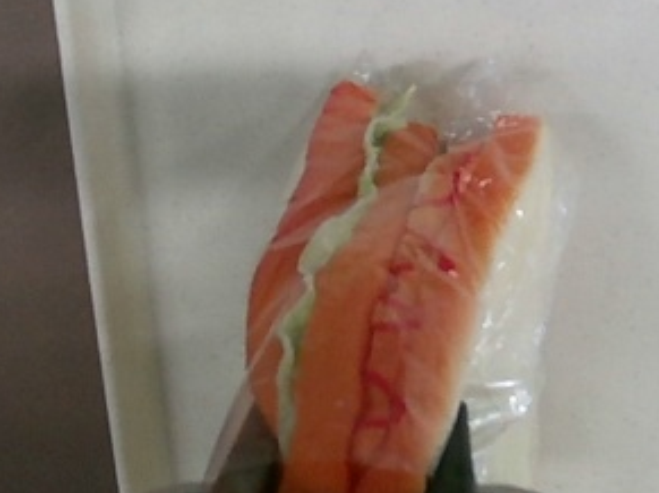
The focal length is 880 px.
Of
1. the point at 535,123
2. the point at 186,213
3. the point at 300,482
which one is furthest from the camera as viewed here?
the point at 186,213

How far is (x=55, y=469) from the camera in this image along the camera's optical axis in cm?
26.3

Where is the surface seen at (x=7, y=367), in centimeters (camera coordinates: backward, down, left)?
(-25.6, 3.2, 8.7)

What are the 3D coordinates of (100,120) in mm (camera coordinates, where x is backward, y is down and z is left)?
(-227, -32, 57)

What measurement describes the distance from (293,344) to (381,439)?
0.075 feet

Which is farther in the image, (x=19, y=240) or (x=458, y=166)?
(x=19, y=240)

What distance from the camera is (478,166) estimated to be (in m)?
0.183

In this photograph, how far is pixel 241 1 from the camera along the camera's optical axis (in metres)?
0.213

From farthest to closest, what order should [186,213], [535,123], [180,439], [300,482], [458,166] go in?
[180,439], [186,213], [535,123], [458,166], [300,482]

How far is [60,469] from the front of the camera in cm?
26.3

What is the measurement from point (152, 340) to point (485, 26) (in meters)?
0.120

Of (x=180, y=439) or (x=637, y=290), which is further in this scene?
(x=180, y=439)

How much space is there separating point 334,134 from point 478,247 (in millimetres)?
50

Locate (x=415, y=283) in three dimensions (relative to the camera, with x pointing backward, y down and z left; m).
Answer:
(-0.151, 0.006, -0.015)

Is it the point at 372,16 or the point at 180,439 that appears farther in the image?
the point at 180,439

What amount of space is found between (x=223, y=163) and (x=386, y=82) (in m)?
0.047

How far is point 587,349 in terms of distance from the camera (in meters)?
0.227

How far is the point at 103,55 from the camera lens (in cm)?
22.2

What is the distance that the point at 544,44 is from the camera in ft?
0.674

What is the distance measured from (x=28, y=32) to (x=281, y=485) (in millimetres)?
143

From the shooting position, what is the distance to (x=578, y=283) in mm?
222

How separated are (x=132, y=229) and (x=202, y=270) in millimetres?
21

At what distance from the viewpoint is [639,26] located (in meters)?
0.201
